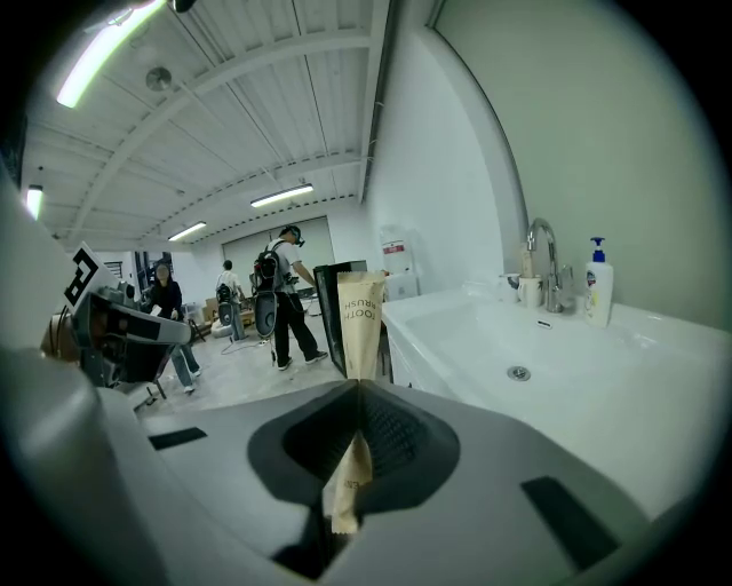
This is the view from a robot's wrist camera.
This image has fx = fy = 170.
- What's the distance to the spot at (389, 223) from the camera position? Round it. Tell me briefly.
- Somewhere near 2.3 metres.
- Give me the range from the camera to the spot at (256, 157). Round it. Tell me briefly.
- It's about 1.9 metres away.
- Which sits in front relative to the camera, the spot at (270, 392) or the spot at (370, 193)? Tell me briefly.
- Going with the spot at (270, 392).
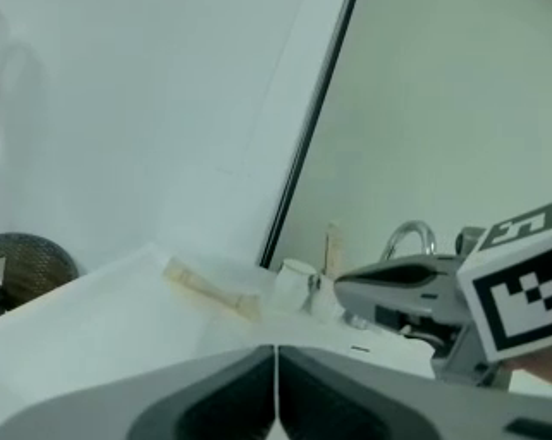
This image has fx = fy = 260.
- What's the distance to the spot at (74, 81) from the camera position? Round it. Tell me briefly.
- Somewhere near 0.6 metres.
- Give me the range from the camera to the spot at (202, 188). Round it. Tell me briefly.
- It's about 0.6 metres away.
